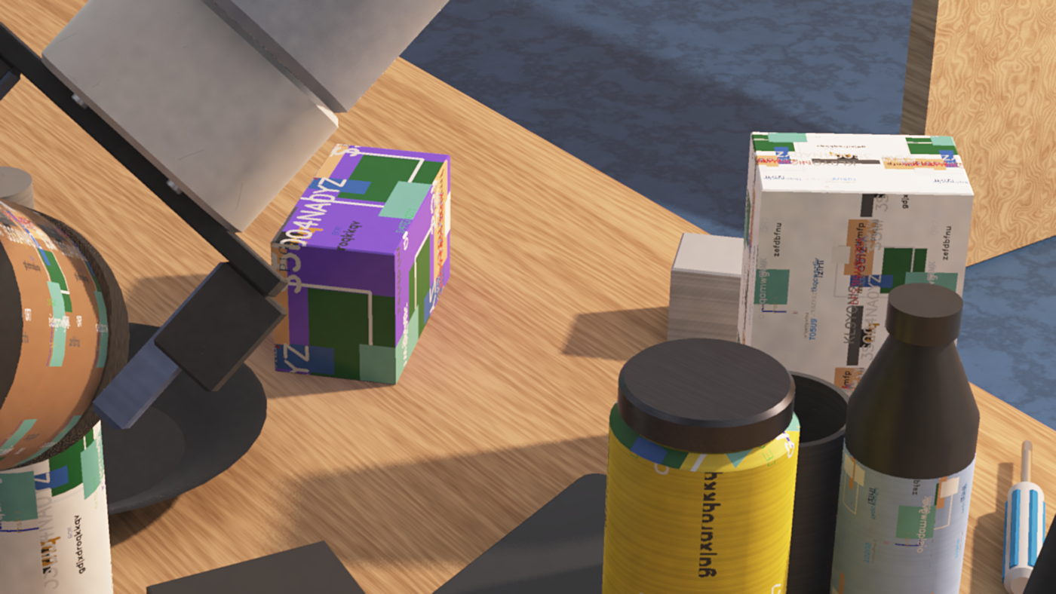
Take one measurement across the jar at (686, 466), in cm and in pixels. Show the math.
Real span ≈ 7.3 cm
Edges: (607, 464), (795, 471)
Span in the image = √((795 − 607)² + (471 − 464)²) = 188 px
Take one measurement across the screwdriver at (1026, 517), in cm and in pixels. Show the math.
Real span ≈ 1.8 cm
Edges: (1005, 516), (1045, 518)
Span in the image = √((1045 − 1005)² + (518 − 516)²) = 40 px
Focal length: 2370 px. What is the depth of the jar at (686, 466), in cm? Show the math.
Depth = focal length × real span / span in the image = 2370 × 7.3 / 188 = 92.0 cm
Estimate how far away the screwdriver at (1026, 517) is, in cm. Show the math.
Depth = focal length × real span / span in the image = 2370 × 1.8 / 40 = 106.7 cm
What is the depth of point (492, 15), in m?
3.563
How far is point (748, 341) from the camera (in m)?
1.117
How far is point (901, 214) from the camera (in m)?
1.074
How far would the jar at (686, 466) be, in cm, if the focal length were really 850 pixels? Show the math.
Depth = focal length × real span / span in the image = 850 × 7.3 / 188 = 33.0 cm
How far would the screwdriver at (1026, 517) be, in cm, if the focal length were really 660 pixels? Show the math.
Depth = focal length × real span / span in the image = 660 × 1.8 / 40 = 29.7 cm
